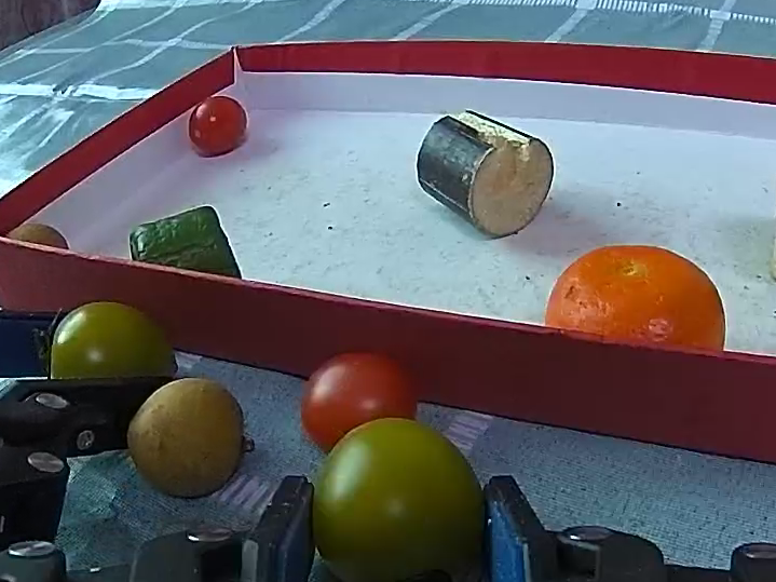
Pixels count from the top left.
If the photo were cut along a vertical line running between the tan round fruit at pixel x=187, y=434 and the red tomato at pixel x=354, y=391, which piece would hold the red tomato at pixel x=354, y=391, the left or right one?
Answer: Right
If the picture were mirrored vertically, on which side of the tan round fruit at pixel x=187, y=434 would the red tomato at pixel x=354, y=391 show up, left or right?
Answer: Right
